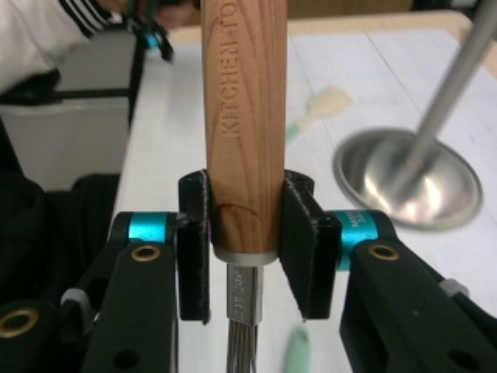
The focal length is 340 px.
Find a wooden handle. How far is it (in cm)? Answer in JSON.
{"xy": [243, 25], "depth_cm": 8.8}
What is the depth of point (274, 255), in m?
0.102
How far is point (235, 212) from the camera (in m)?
0.097
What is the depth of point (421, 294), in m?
0.058
